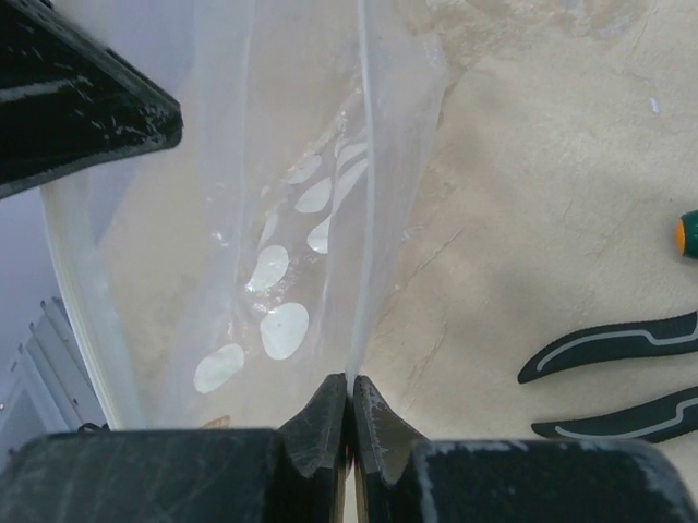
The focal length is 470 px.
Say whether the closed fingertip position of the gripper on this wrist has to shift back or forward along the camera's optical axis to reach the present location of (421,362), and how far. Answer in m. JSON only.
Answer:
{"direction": "forward", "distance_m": 0.140}

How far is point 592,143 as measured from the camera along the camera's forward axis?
0.260 meters

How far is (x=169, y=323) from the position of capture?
0.422 meters

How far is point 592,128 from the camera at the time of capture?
262mm

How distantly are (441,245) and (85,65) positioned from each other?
21.9 cm

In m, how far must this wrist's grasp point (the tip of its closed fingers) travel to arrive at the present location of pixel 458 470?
0.116

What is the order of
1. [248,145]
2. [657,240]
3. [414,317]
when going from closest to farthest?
1. [657,240]
2. [414,317]
3. [248,145]

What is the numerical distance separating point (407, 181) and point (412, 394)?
13.9 centimetres

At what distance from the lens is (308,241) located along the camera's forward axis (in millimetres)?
352

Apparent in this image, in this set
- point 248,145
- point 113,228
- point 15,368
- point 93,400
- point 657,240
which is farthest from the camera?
point 15,368

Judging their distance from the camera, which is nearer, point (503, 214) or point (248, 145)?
point (503, 214)

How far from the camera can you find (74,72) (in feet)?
0.394

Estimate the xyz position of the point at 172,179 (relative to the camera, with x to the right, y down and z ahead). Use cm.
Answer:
(-17.5, -8.2, 47.3)

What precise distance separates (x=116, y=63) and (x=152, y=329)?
34.3 cm

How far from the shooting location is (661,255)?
0.230 meters

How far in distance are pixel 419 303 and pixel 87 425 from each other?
1.120ft

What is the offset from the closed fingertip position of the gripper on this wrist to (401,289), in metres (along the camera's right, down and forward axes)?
(0.034, -0.020, 0.159)

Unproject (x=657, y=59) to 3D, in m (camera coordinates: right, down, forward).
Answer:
(0.166, -0.109, 0.251)

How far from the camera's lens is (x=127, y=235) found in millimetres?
484

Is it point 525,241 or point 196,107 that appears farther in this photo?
point 196,107

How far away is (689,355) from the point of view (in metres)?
0.213

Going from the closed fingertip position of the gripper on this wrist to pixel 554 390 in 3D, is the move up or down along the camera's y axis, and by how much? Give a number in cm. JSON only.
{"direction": "down", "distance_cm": 2.9}

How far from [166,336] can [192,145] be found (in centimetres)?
18.6

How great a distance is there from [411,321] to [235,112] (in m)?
0.269

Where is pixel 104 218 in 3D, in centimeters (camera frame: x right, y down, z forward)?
(-26.0, -4.6, 50.4)

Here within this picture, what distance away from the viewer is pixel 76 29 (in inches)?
4.64

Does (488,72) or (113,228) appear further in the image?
(113,228)
